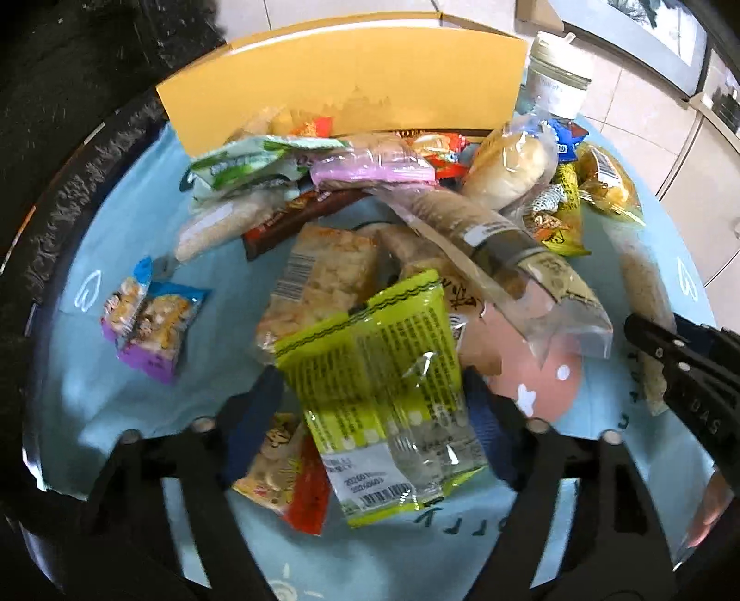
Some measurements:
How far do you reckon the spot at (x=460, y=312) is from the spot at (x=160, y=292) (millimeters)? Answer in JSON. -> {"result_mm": 206}
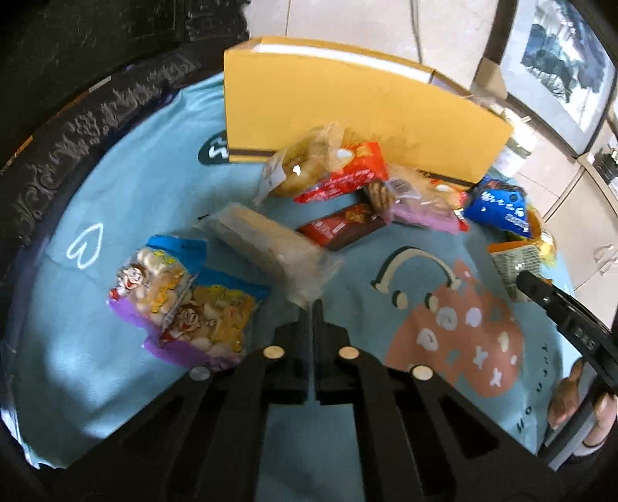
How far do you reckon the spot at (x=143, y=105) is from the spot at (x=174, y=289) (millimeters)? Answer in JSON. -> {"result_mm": 283}
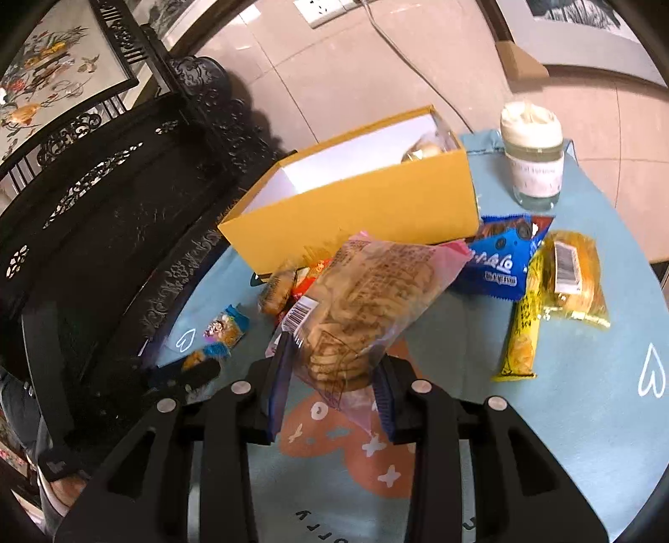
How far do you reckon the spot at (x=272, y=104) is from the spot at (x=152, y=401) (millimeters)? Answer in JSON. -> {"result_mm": 644}
